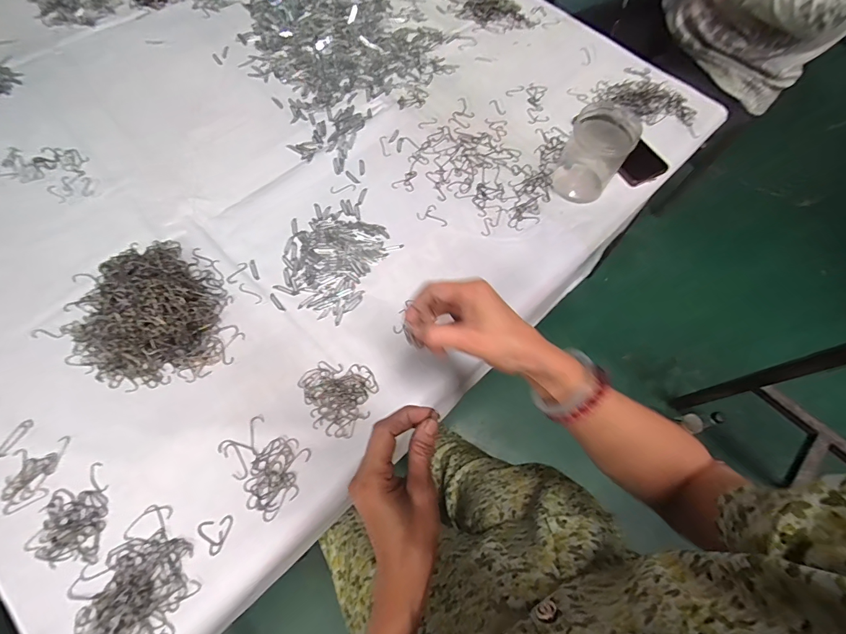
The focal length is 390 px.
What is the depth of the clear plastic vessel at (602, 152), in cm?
59.3
